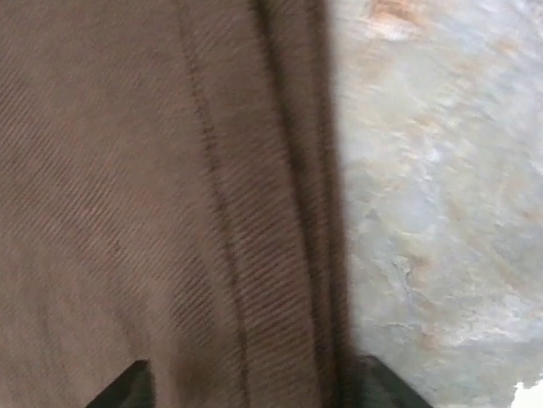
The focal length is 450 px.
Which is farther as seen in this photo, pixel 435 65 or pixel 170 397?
pixel 170 397

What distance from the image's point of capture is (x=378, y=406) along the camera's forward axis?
7.8cm

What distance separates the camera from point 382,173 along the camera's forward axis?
85 mm

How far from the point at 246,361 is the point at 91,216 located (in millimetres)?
46

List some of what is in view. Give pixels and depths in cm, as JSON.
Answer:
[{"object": "table", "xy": [470, 172], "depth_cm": 8.1}, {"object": "long pants", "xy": [49, 172], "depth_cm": 9.9}]

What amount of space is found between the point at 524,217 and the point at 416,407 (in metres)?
0.038

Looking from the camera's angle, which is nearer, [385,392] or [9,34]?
[385,392]

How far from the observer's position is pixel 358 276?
91 mm

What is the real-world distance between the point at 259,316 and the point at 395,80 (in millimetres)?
51

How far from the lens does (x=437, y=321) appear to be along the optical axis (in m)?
0.089

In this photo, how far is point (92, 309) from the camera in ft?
0.341

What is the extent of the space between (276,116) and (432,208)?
0.110ft

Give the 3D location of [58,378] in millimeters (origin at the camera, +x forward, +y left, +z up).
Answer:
(111, 55, -45)

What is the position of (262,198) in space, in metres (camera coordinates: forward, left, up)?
(0.085, 0.002, 0.001)

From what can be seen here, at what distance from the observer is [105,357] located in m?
0.106

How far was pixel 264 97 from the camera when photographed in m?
0.082

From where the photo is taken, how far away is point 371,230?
3.48 inches
